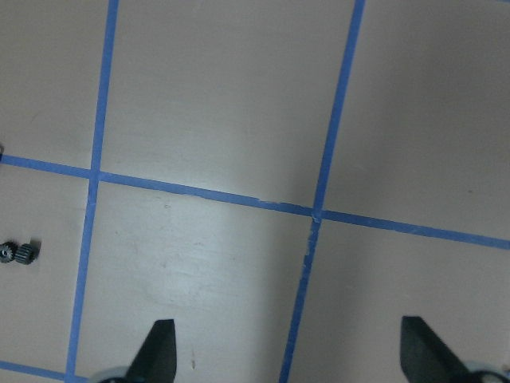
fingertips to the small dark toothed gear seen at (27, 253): 348 millimeters.
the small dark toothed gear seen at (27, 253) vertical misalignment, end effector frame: Down 33 millimeters.
